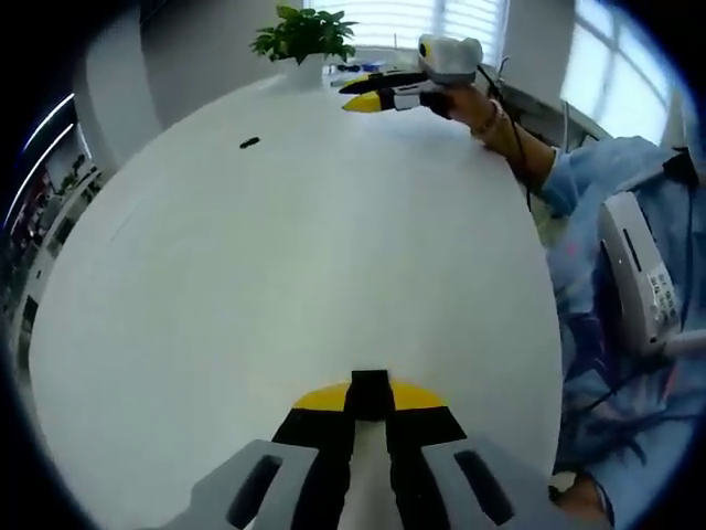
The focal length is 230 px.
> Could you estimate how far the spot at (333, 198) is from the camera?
About 0.214 m
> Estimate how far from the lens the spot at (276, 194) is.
About 0.219 m
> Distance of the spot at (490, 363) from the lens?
About 0.131 m
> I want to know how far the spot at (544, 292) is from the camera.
About 0.161 m
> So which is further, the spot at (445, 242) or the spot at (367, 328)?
The spot at (445, 242)
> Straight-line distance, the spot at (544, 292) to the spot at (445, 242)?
About 0.103 m
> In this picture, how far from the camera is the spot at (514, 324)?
About 0.146 m
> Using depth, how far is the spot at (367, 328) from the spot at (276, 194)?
About 0.167 m
